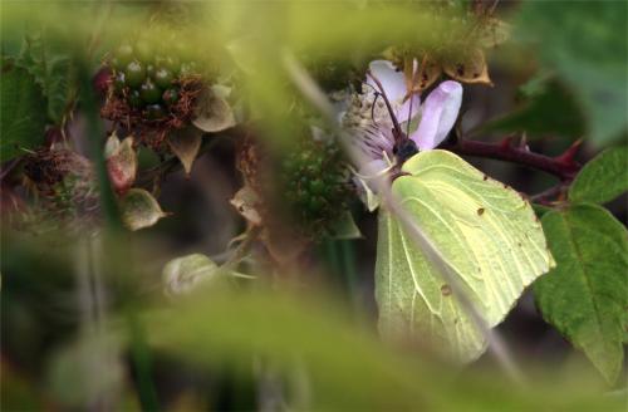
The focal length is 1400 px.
### So how far away from us is the white flower in this picture? I need it in cm. A rough figure will do. Leave out the unit.
24

### So how far away from us is the unripe blackberry at column 315, row 186 in this picture? I need it in cm. A rough figure will do. Leave out the unit.
22

### So how far away from us is the surface at column 189, row 91 in this picture? I need it in cm. A rough figure will do. Leave out the unit.
22

### So how far away from us is the surface at column 447, row 81 in this picture? I need it in cm. A rough figure will do. Leave out the unit.
23

### So how far away from us is the surface at column 9, row 184 in this picture? I need it in cm. A rough figure will do. Leave out the unit.
24

### So how far away from us is the surface at column 97, row 222 in this picture? I need it in cm. A rough figure will do. Leave out the unit.
23

